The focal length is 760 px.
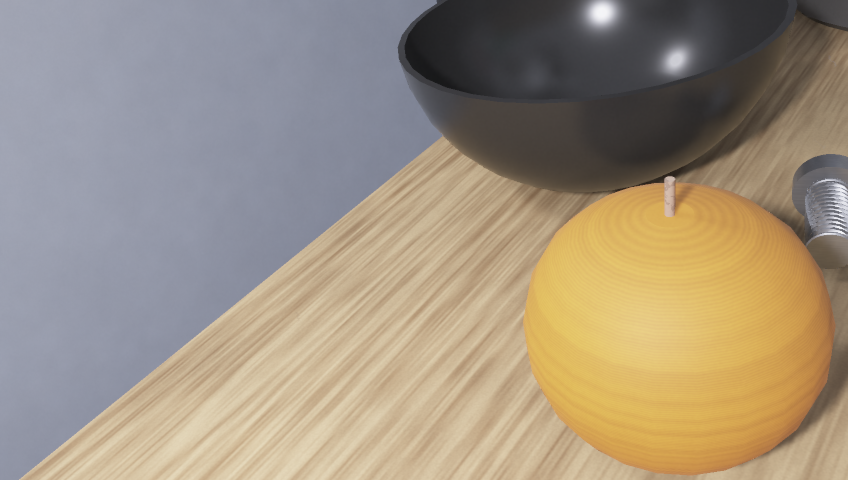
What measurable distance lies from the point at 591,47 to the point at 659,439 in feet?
0.873

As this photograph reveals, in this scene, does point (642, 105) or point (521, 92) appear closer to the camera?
point (642, 105)

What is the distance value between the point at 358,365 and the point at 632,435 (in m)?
0.116

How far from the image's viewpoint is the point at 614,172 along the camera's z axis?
291 millimetres

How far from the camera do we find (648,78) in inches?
15.14

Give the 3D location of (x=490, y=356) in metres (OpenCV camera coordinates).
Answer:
(0.023, 0.040, 0.264)

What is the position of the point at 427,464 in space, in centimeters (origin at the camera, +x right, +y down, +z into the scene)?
(0.1, 6.8, 23.2)

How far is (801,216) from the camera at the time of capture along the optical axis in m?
0.295

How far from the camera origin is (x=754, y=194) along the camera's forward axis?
31.2 centimetres

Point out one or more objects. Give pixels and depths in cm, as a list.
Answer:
- bowl [589, 65]: 39.9 cm

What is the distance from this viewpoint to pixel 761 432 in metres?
0.179

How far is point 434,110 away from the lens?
0.306 metres

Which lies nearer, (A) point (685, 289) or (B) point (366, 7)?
(A) point (685, 289)

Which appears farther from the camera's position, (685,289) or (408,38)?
(408,38)

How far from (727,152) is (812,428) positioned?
15.6 centimetres

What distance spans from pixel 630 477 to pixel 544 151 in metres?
0.122

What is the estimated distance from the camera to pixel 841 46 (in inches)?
15.83

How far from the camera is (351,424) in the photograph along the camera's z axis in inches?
9.88
